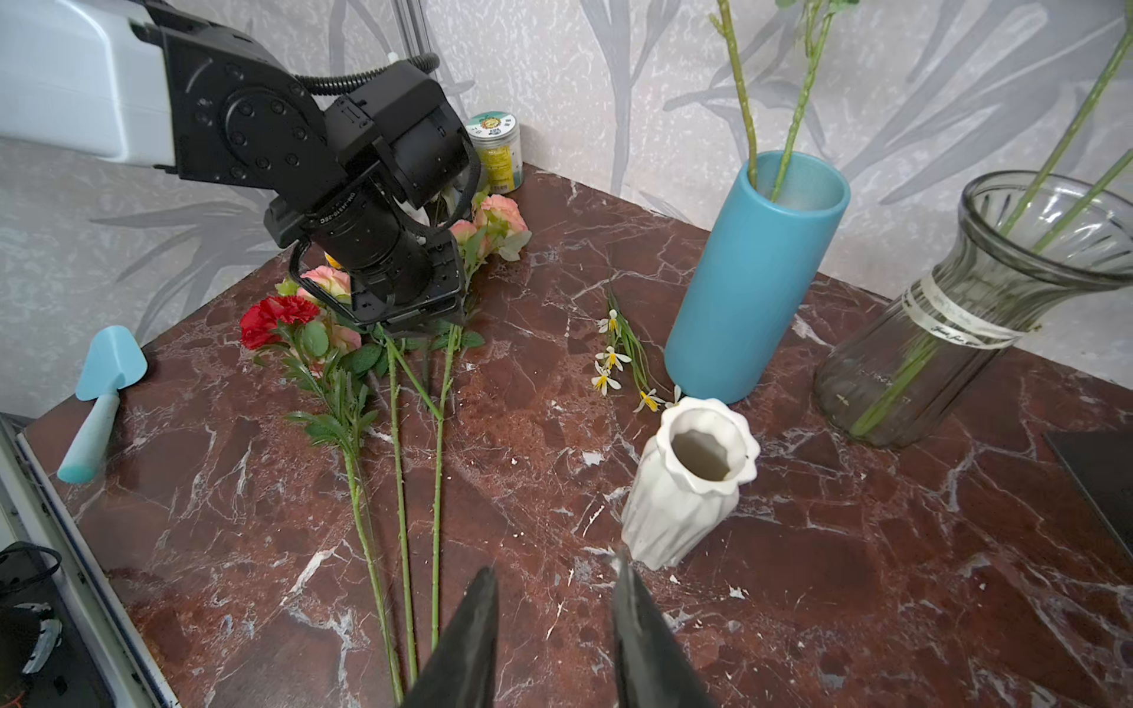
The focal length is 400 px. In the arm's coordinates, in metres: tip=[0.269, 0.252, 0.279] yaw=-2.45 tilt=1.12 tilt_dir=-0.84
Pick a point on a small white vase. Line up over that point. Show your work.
Small white vase: pixel (686, 490)
Where the gripper would land: (578, 654)
Gap right in the image: about 0.063 m
Gap up in the image: about 0.060 m
Image right, in the arm's axes = (cos(yaw), sin(yaw)) = (cos(-2.45), sin(-2.45)) = (-0.770, -0.638)
Image up, in the arm's axes = (-sin(yaw), cos(yaw)) = (0.638, -0.770)
Move = gap right * image right + gap up * image up = 0.063 * (-0.770, -0.638) + 0.060 * (0.638, -0.770) = (-0.010, -0.086) m
Target = tip + move = (0.269, 0.252) + (-0.010, -0.086) = (0.259, 0.166) m
Distance to move = sqrt((-0.010)^2 + (-0.086)^2) = 0.087 m
Lined up before the move (within 0.02 m)? 0.087 >= 0.02, so no
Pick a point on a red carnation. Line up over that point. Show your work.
Red carnation: pixel (288, 311)
Where the gripper would land: (578, 654)
Gap right in the image: about -0.285 m
Gap up in the image: about 0.261 m
Image right, in the arm's axes = (cos(yaw), sin(yaw)) = (cos(-2.45), sin(-2.45)) = (-0.770, -0.638)
Image up, in the arm's axes = (-sin(yaw), cos(yaw)) = (0.638, -0.770)
Move = gap right * image right + gap up * image up = -0.285 * (-0.770, -0.638) + 0.261 * (0.638, -0.770) = (0.386, -0.019) m
Target = tip + move = (0.269, 0.252) + (0.386, -0.019) = (0.655, 0.233) m
Distance to move = sqrt(0.386^2 + (-0.019)^2) = 0.386 m
Lined up before the move (within 0.02 m)? 0.386 >= 0.02, so no
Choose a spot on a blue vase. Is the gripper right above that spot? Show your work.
Blue vase: pixel (769, 242)
Where the gripper would land: (578, 654)
Gap right in the image: about 0.140 m
Gap up in the image: about 0.209 m
Image right, in the arm's axes = (cos(yaw), sin(yaw)) = (cos(-2.45), sin(-2.45)) = (-0.770, -0.638)
Image up, in the arm's axes = (-sin(yaw), cos(yaw)) = (0.638, -0.770)
Move = gap right * image right + gap up * image up = 0.140 * (-0.770, -0.638) + 0.209 * (0.638, -0.770) = (0.026, -0.250) m
Target = tip + move = (0.269, 0.252) + (0.026, -0.250) = (0.295, 0.002) m
Distance to move = sqrt(0.026^2 + (-0.250)^2) = 0.251 m
Lined up (within 0.02 m)? 0.251 >= 0.02, so no
